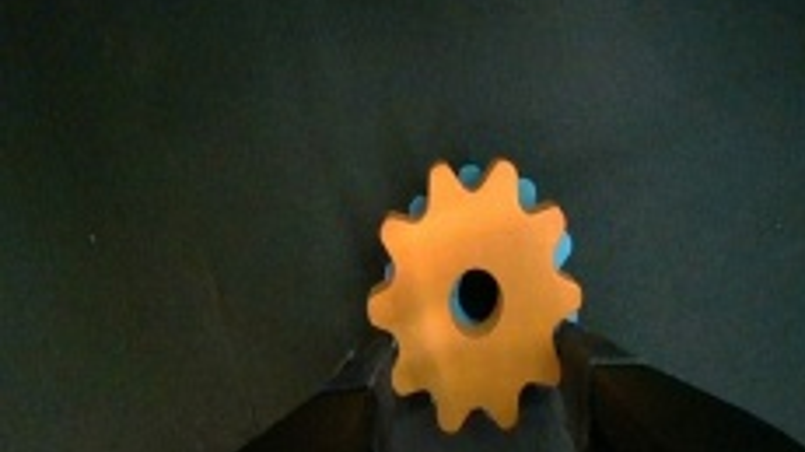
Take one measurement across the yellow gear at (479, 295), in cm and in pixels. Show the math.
Physical size: about 5.1 cm
Opposite edges: (368, 302), (578, 290)
Size in pixels = sqrt((578 - 368)^2 + (302 - 290)^2) = 210 px
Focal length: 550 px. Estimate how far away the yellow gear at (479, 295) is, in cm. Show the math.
Distance = focal length * physical size / size in pixels = 550 * 5.1 / 210 = 13.4 cm
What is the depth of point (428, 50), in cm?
15.5
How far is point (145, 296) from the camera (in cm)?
15.9
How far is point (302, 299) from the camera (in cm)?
16.0
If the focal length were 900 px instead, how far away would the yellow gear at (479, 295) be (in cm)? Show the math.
Distance = focal length * physical size / size in pixels = 900 * 5.1 / 210 = 21.9 cm
